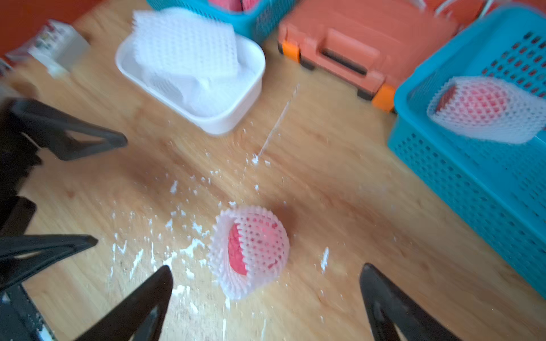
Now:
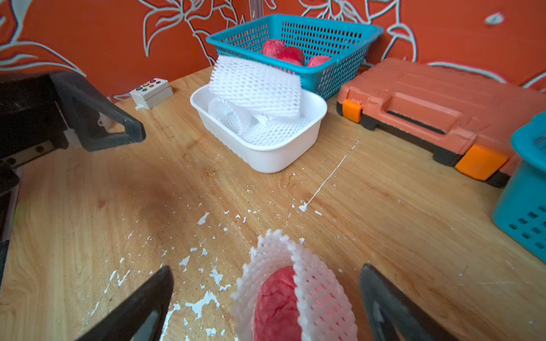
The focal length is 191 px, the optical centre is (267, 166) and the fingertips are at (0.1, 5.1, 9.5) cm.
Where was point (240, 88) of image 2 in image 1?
[172, 55]
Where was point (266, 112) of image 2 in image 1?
[206, 75]
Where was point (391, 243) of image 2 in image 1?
[319, 175]
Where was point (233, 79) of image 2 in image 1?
[161, 46]
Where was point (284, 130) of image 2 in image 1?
[228, 88]
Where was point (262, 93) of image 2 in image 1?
[196, 58]
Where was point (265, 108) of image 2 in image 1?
[203, 72]
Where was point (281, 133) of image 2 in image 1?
[225, 93]
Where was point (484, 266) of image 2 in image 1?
[374, 178]
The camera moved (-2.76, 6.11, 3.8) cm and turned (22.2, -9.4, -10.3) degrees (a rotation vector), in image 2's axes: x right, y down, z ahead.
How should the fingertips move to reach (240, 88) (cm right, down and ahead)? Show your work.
In image 1: (172, 55)
Lens distortion: small
Corrected for the turn = (172, 55) rotated by (-22.2, 9.4, 10.3) degrees = (229, 133)
Disparity in y = 133 − 88 = 45 px
Pixels from centre = 133 − 166 = -33 px
Depth = (focal length × move down − pixels from centre × move ahead) ÷ disparity = (191 × 6.11 − (-33) × 3.8) ÷ 45 = (1167.01 − (-125.4)) ÷ 45 = 1292.41 ÷ 45 = 28.7 cm
Right of the camera ≈ -4.0 cm
Down from the camera ≈ -10.9 cm
From the fingertips = (right, down, depth) − fingertips = (-4.0, -10.9, 28.7) − (0.1, 5.1, 9.5) = (-4.1, -16.0, 19.2) cm
Would the fingertips close on that exact spot? no
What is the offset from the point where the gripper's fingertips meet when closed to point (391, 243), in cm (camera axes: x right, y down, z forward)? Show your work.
In image 1: (319, 175)
Lens distortion: small
Corrected for the turn = (319, 175) rotated by (-22.2, 9.4, 10.3) degrees = (353, 272)
Disparity in x = 353 − 391 = -38 px
Pixels from centre = 353 − 267 = 86 px
Depth = (focal length × move right − pixels from centre × move ahead) ÷ disparity = (191 × (-2.76) − 86 × 3.8) ÷ (-38) = (-527.16 − 326.8) ÷ (-38) = -853.96 ÷ (-38) = 22.5 cm
Right of the camera ≈ 14.6 cm
Down from the camera ≈ 8.5 cm
From the fingertips = (right, down, depth) − fingertips = (14.6, 8.5, 22.5) − (0.1, 5.1, 9.5) = (14.5, 3.4, 13.0) cm
Would the fingertips close on that exact spot? no
